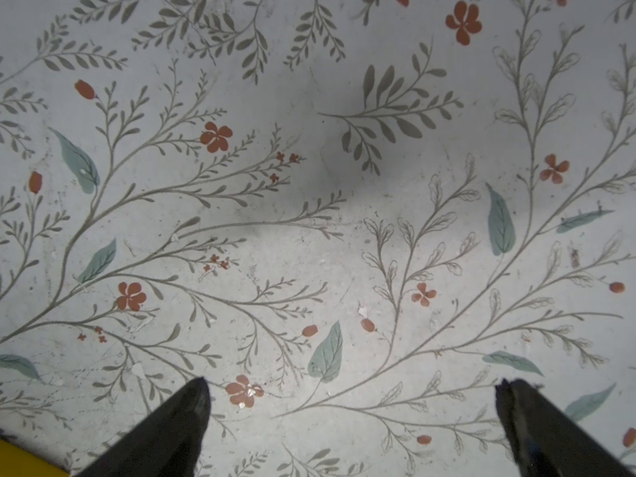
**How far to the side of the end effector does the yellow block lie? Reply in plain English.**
Measured sideways from the fingers, the position of the yellow block is 0.184 metres left.

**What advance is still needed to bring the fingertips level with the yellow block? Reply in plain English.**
Counting only the direction the gripper points, the yellow block is ahead of the jaw tips by 0.022 metres.

